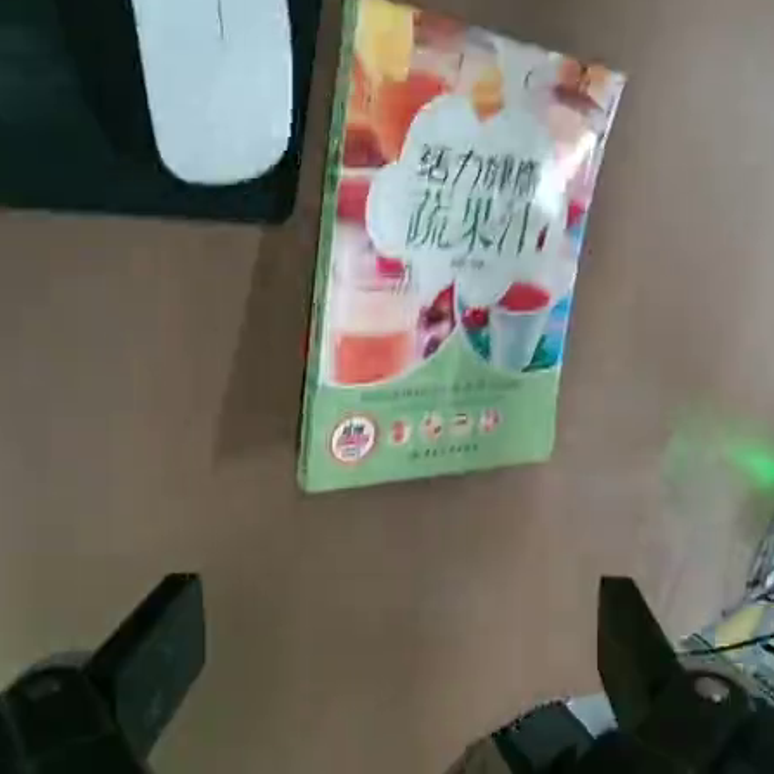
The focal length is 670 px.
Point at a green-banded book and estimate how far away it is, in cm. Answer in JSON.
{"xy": [447, 255], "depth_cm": 36.4}
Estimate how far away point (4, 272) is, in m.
0.261
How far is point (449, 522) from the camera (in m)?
0.486
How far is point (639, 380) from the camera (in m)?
0.553
